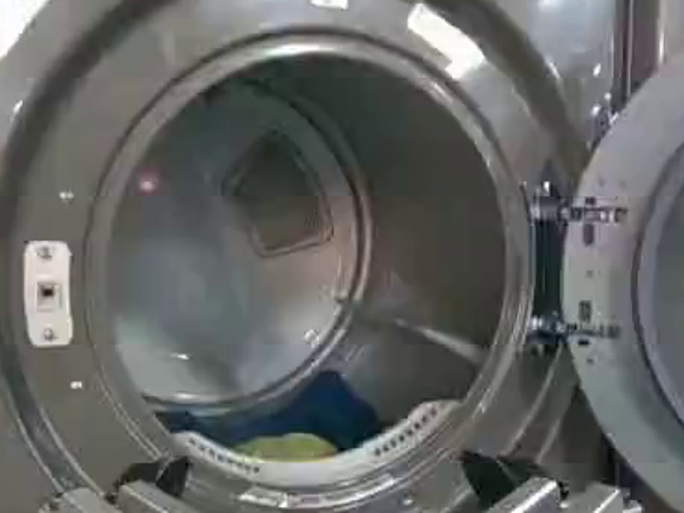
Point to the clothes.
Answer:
(290, 449)

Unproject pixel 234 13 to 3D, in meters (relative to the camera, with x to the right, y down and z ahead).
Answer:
(-0.037, -0.084, 0.210)

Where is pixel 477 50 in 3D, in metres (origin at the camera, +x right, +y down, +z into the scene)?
(0.050, -0.078, 0.238)

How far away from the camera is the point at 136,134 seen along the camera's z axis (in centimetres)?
20.1

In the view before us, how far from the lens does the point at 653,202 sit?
233 millimetres

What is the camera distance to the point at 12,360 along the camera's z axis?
193 millimetres

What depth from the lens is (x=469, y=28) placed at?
0.777 ft

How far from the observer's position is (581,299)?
0.786 feet

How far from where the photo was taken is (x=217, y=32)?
0.209 m

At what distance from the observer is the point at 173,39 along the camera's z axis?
205 millimetres

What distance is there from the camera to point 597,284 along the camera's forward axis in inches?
9.37
